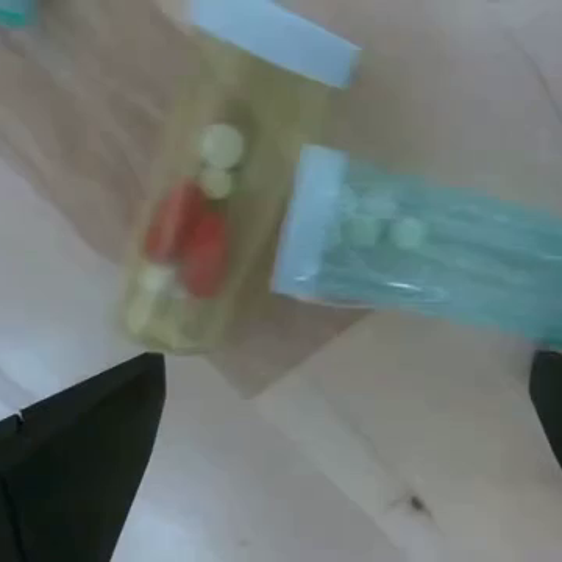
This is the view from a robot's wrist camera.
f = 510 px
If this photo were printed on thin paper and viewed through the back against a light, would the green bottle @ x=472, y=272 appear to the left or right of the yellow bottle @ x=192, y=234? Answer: Left
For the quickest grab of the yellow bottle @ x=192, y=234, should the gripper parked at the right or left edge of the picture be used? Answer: Left
